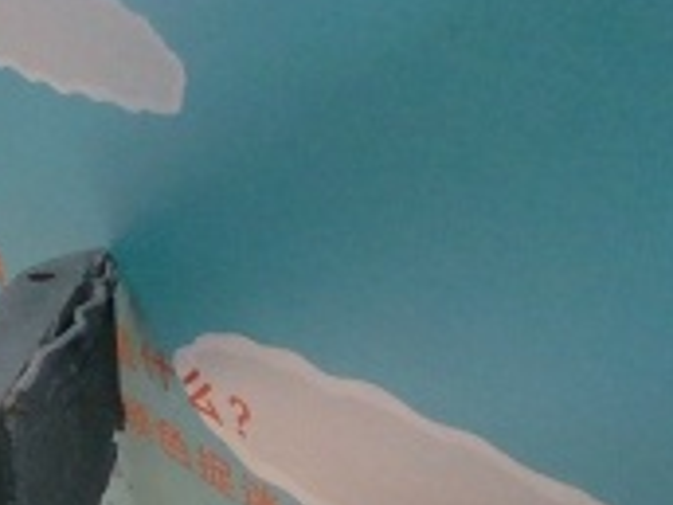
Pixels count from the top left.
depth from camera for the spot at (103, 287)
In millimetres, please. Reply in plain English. The spot at (103, 287) lies at roughly 89 millimetres from the camera.
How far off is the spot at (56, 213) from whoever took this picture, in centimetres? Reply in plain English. Along the camera's viewing axis, the spot at (56, 213) is 10.1 centimetres out.
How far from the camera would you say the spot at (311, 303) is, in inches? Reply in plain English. From the lens, the spot at (311, 303) is about 2.9 inches away.
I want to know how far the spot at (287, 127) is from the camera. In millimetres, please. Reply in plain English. The spot at (287, 127) sits 68 millimetres from the camera.
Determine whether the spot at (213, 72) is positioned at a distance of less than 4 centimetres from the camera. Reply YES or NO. NO
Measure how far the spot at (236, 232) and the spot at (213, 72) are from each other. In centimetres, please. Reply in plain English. The spot at (236, 232) and the spot at (213, 72) are 1.5 centimetres apart.
